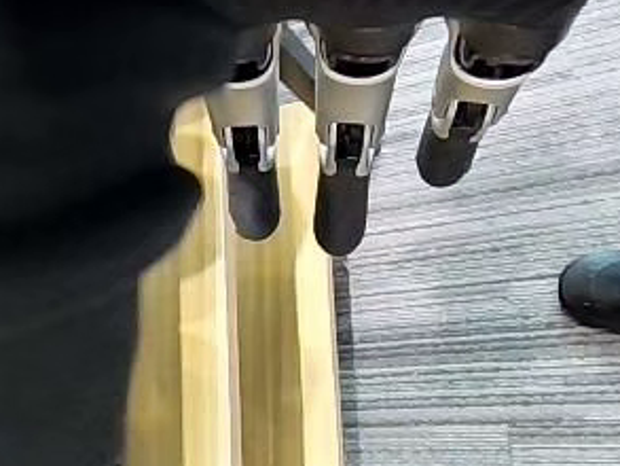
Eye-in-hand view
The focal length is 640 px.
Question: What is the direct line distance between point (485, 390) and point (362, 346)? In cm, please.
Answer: 11.7 cm

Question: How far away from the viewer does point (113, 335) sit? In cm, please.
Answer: 6.0 cm

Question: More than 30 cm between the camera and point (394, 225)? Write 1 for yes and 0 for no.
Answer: 1

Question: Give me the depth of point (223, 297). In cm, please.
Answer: 35.5 cm

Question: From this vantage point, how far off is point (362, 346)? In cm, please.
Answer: 59.6 cm

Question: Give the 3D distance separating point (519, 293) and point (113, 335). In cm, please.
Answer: 52.8 cm

